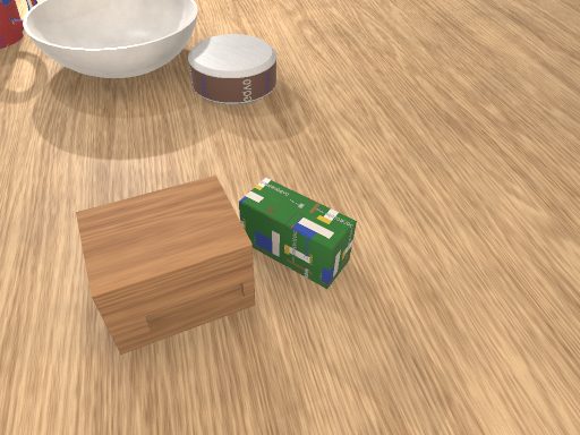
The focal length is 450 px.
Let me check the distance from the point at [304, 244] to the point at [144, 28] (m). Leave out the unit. 0.382
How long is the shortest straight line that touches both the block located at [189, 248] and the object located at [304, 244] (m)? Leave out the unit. 0.010
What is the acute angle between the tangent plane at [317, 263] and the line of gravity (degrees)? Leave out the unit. 0
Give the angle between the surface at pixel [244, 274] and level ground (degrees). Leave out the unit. 90
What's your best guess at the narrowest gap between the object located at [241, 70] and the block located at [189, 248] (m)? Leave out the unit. 0.166
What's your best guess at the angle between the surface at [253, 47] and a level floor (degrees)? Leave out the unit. 0
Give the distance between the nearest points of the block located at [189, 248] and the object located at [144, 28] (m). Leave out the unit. 0.202
